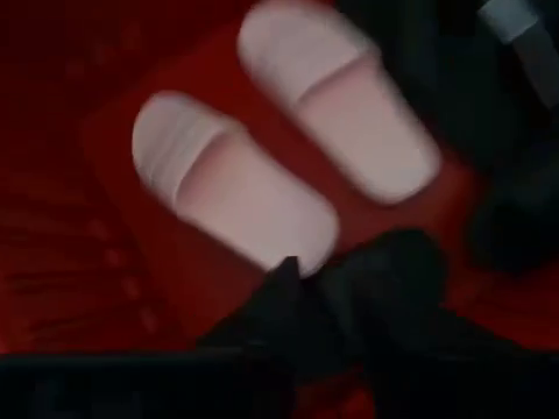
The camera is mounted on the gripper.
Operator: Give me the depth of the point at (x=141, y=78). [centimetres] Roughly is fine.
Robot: 44 centimetres
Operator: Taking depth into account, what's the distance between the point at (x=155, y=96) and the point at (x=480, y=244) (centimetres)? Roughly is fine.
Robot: 38 centimetres
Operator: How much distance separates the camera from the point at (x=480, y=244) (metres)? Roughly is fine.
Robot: 0.35 metres
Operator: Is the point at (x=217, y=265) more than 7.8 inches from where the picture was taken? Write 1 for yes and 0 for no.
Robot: 1
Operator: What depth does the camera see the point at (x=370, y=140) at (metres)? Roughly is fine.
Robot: 0.39 metres
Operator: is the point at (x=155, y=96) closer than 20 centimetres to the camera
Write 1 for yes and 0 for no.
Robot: 0
